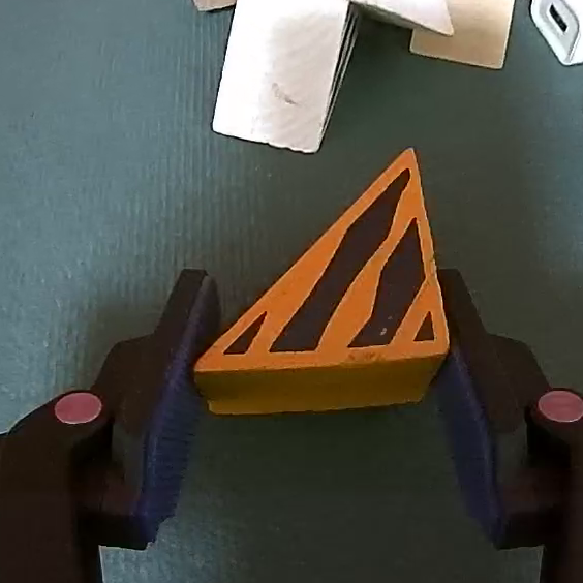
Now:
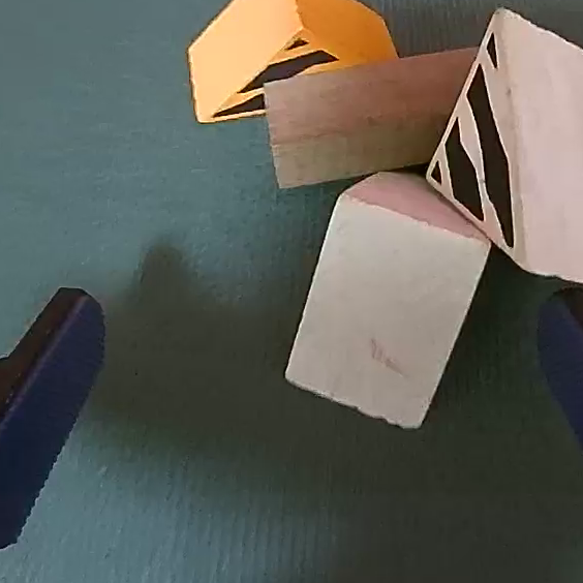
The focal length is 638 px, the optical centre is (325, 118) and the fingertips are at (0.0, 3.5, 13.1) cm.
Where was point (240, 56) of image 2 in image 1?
out of view
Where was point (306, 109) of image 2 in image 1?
out of view
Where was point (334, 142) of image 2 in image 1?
out of view
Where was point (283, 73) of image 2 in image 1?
out of view
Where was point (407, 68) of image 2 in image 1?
out of view
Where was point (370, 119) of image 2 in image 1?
out of view
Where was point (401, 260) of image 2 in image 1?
[289, 19]
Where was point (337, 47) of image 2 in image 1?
out of view
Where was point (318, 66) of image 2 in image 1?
out of view
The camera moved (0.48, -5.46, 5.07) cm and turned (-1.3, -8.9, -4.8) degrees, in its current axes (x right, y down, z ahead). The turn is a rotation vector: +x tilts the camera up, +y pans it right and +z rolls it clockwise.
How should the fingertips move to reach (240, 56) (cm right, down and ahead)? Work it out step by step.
In image 1: out of view, so can't triangulate
Estimated depth ≈ 16.1 cm
Right of the camera = (x - centre x) × depth / focal length = (240 - 325) × 16.1 / 638 = -2.1 cm
Down from the camera = (y - centre y) × depth / focal length = (56 - 118) × 16.1 / 638 = -1.6 cm
From the fingertips = (right, down, depth) - fingertips = (-2.1, -1.6, 16.1) - (0.0, 3.5, 13.1) = (-2.1, -5.1, 3.0) cm
Between the fingers? no
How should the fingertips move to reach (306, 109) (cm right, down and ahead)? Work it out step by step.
In image 1: out of view, so can't triangulate
Estimated depth ≈ 14.9 cm
Right of the camera = (x - centre x) × depth / focal length = (306 - 325) × 14.9 / 638 = -0.4 cm
Down from the camera = (y - centre y) × depth / focal length = (109 - 118) × 14.9 / 638 = -0.2 cm
From the fingertips = (right, down, depth) - fingertips = (-0.4, -0.2, 14.9) - (0.0, 3.5, 13.1) = (-0.4, -3.7, 1.8) cm
Between the fingers? no
